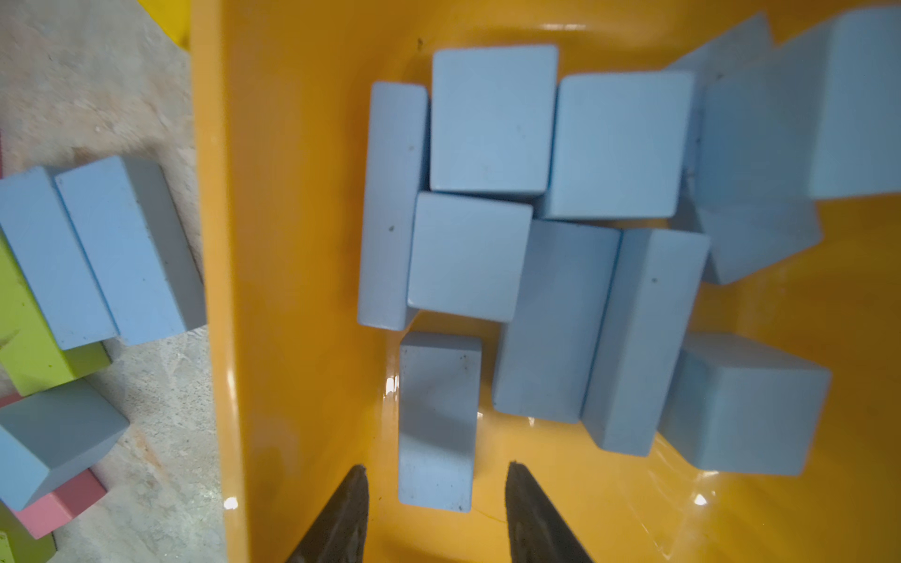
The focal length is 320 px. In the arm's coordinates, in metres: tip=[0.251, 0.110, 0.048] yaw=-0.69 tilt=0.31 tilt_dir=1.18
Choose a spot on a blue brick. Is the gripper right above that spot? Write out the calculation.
Blue brick: at (437, 418)
Spot straight below the gripper: (444, 441)
Gap right in the picture ≈ -0.003 m
Gap up in the picture ≈ 0.008 m
Picture right, in the arm's axes = (cos(yaw), sin(yaw)) = (cos(-0.69), sin(-0.69)) = (0.771, -0.637)
Picture up, in the arm's axes = (-sin(yaw), cos(yaw)) = (0.637, 0.771)
Move = gap right × picture right + gap up × picture up = -0.003 × (0.771, -0.637) + 0.008 × (0.637, 0.771) = (0.003, 0.008) m
Target = tip + move = (0.251, 0.110) + (0.003, 0.008) = (0.254, 0.118) m
Distance to move = √(0.003² + 0.008²) = 0.009 m
Lined up (within 0.02 m)? 0.009 < 0.02, so yes
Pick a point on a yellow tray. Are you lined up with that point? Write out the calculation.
Yellow tray: at (301, 245)
Spot straight below the gripper: (444, 441)
Gap right in the picture ≈ -0.032 m
Gap up in the picture ≈ 0.064 m
Picture right, in the arm's axes = (cos(yaw), sin(yaw)) = (cos(-0.69), sin(-0.69)) = (0.771, -0.637)
Picture up, in the arm's axes = (-sin(yaw), cos(yaw)) = (0.637, 0.771)
Move = gap right × picture right + gap up × picture up = -0.032 × (0.771, -0.637) + 0.064 × (0.637, 0.771) = (0.016, 0.070) m
Target = tip + move = (0.251, 0.110) + (0.016, 0.070) = (0.267, 0.180) m
Distance to move = √(0.016² + 0.070²) = 0.072 m
Lined up (within 0.02 m)? 0.072 ≥ 0.02, so no
